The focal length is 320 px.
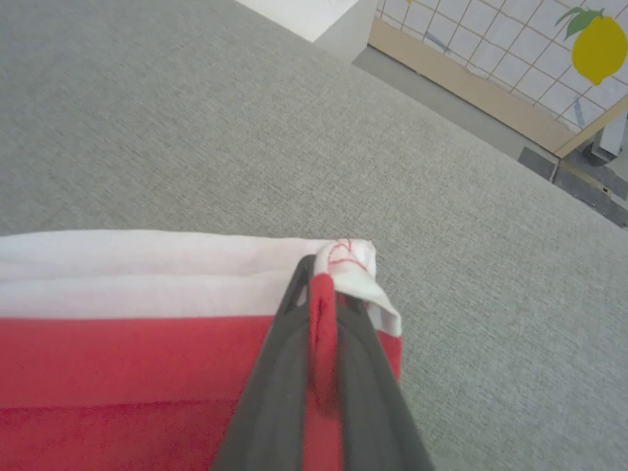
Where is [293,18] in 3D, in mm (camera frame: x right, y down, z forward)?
(-33, -356, 522)

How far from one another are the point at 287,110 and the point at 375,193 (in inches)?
2.73

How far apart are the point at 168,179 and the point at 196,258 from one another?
0.156ft

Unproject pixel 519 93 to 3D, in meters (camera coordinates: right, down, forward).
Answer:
(0.382, -0.264, 0.594)

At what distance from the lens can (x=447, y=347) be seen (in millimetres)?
139

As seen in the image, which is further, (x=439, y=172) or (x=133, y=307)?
(x=439, y=172)

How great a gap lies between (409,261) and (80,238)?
0.471 feet

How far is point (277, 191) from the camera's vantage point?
16.0 cm

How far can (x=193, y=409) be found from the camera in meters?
0.107

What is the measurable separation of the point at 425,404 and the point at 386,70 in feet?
2.407

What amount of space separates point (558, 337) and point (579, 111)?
597 mm

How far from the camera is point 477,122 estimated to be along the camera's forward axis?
675 mm

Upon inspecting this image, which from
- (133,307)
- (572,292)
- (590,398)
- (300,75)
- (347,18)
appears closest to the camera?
(133,307)

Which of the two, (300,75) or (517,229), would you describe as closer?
(517,229)

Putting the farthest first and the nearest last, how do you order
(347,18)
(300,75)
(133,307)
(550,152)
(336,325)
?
(550,152) > (347,18) > (300,75) > (133,307) > (336,325)

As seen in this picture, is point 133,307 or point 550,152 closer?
point 133,307

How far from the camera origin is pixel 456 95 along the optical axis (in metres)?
0.688

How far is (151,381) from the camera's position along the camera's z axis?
10.7cm

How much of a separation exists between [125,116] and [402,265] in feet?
0.529

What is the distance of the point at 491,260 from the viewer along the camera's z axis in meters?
0.160

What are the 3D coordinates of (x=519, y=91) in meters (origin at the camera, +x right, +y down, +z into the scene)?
(0.379, -0.266, 0.591)

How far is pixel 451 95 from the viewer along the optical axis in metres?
0.691

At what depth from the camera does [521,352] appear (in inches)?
5.63
